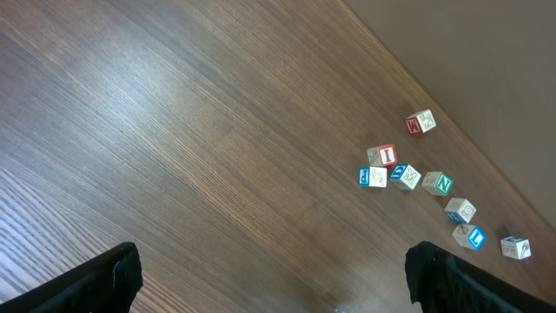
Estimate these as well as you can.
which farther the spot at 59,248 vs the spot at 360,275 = spot at 360,275
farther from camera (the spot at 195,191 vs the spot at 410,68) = spot at 410,68
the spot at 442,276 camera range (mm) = 79
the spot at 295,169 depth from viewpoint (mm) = 429
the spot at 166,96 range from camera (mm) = 387
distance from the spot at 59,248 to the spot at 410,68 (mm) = 587
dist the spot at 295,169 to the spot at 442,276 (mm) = 351
